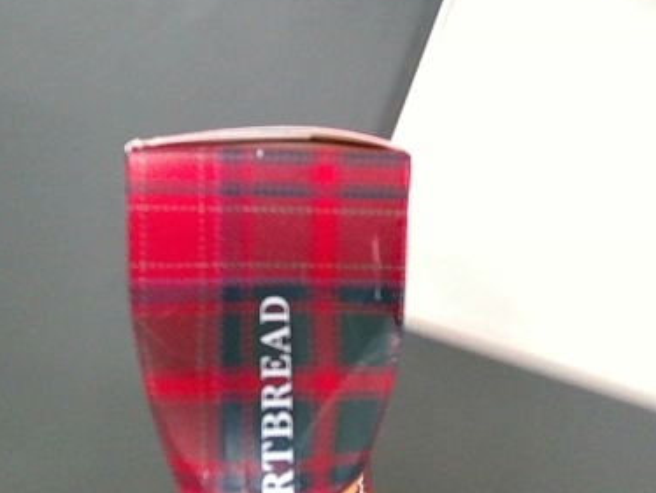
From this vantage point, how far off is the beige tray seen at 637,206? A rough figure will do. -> The beige tray seen at 637,206 sits about 46 centimeters away.
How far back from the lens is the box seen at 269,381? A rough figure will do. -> Depth: 8 centimeters.
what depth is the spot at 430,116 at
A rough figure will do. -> Estimated at 44 centimeters.
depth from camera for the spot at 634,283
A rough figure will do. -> About 47 centimeters from the camera.
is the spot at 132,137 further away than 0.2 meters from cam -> yes
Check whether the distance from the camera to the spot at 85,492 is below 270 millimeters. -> no
